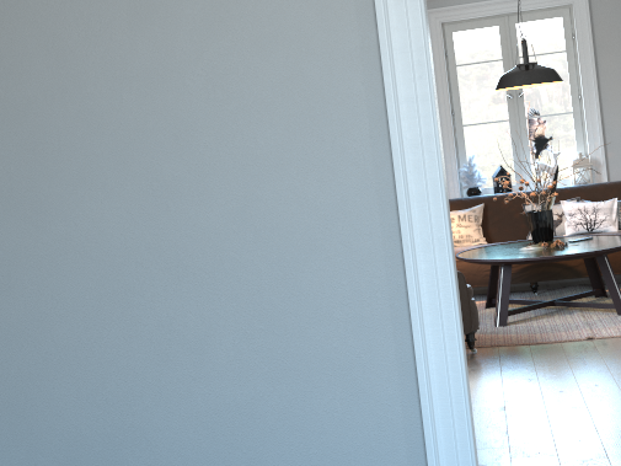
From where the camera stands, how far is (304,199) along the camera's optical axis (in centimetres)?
315

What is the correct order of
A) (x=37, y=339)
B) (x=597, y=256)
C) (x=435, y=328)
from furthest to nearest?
1. (x=597, y=256)
2. (x=37, y=339)
3. (x=435, y=328)

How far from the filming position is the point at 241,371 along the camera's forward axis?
3224mm

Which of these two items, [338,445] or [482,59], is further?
[482,59]

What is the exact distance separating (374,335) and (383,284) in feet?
0.49

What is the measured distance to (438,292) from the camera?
122 inches

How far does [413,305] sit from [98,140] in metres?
1.05

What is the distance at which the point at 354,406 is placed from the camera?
3183mm

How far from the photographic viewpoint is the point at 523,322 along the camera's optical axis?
780cm

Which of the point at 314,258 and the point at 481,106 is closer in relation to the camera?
the point at 314,258

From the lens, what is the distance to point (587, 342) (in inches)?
273

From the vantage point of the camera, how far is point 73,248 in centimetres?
327

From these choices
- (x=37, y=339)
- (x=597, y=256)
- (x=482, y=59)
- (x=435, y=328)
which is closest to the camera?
(x=435, y=328)

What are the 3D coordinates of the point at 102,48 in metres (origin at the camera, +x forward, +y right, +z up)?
(3.20, -0.62, 0.55)

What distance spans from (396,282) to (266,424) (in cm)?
57

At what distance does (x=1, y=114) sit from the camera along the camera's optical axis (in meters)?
3.27

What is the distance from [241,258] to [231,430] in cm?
52

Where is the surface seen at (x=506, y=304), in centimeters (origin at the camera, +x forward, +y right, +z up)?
(775, 136, -50)

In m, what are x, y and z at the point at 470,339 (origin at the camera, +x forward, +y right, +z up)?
(6.94, 0.99, -0.67)

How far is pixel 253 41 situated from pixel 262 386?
1.01 m

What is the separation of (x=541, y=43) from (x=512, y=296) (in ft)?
8.22

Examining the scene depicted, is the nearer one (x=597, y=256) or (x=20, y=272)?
(x=20, y=272)

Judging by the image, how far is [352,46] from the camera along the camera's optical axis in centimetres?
309
